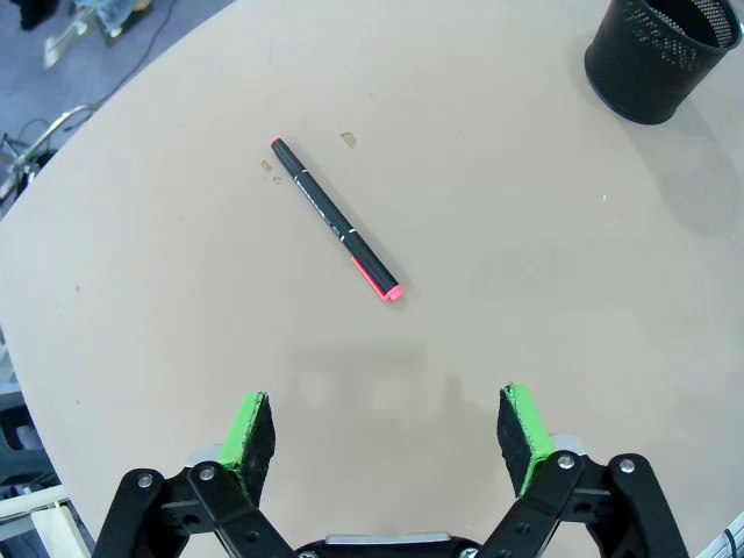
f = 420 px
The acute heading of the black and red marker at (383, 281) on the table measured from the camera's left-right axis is 52°.
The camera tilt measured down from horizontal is 79°.
